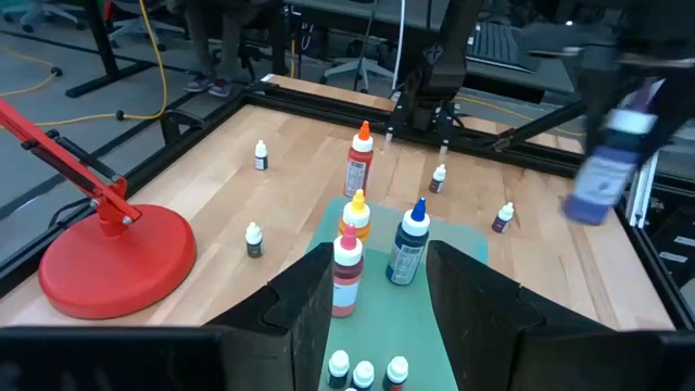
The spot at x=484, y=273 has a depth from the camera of 3.3in.
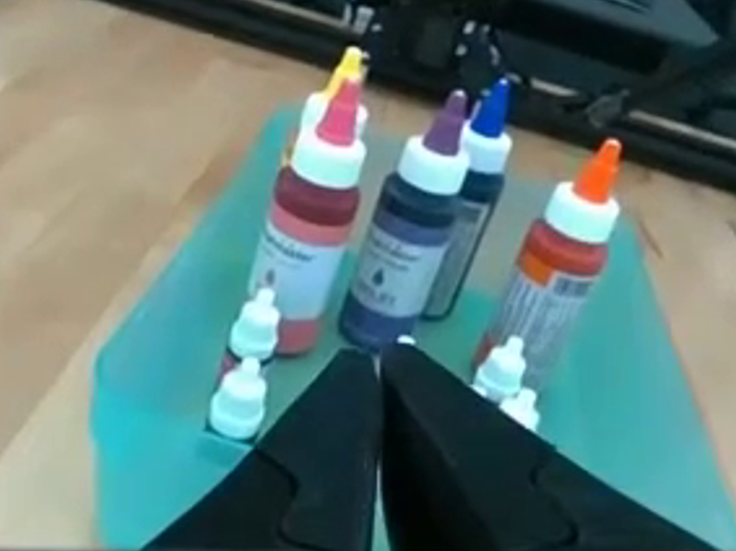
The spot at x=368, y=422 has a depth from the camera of 3.2in.
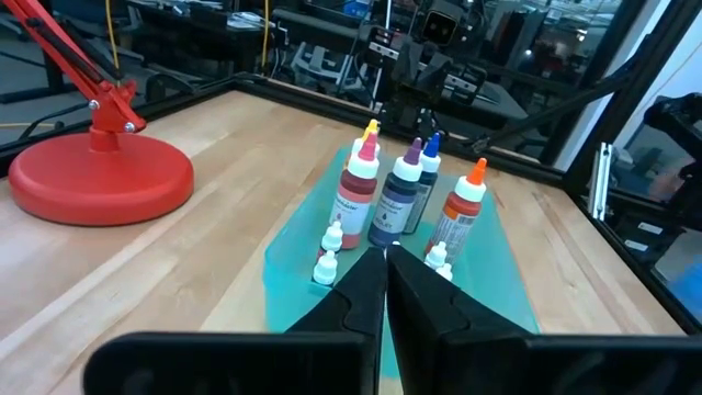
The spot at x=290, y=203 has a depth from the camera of 16.4in.
